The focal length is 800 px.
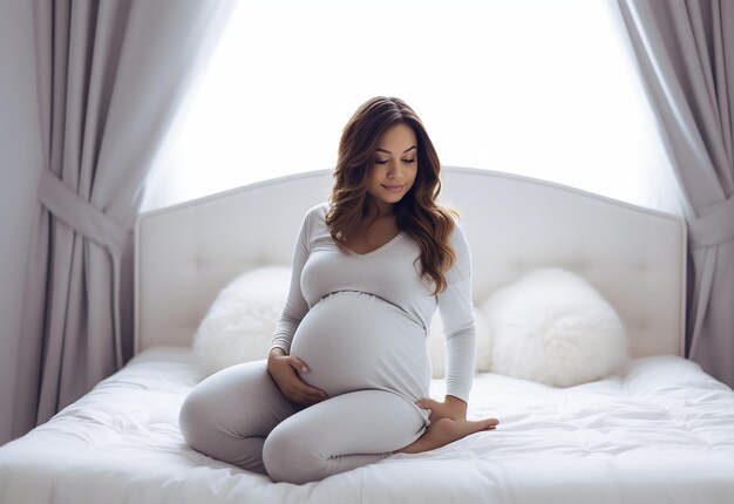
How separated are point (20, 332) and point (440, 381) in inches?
55.3

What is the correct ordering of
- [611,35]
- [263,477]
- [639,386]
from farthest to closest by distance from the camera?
1. [611,35]
2. [639,386]
3. [263,477]

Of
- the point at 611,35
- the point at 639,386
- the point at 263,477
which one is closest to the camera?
the point at 263,477

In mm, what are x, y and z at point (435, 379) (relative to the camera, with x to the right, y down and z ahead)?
(210, 389, 2459)

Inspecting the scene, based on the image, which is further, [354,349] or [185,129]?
[185,129]

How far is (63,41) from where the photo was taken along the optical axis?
2623 mm

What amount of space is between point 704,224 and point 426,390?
132 centimetres

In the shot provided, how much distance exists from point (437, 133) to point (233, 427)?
148cm

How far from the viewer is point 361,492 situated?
58.6 inches

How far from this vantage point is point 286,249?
108 inches

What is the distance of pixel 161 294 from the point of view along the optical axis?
2729mm

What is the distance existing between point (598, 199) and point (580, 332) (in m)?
0.52

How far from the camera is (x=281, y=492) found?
1492mm

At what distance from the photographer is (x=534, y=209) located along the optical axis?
270cm

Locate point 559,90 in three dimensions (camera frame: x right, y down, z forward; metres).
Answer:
(0.68, -0.57, 2.83)

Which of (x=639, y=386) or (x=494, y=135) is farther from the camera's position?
(x=494, y=135)

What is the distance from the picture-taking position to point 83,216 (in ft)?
8.68

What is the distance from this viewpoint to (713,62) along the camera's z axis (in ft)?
8.54

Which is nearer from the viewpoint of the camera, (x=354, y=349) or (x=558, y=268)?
(x=354, y=349)

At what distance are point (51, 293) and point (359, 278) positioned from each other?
4.49ft

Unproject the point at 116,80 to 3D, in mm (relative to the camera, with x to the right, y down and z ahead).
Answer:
(-813, -558, 2615)

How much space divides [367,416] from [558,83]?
165 cm

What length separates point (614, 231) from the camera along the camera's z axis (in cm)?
268
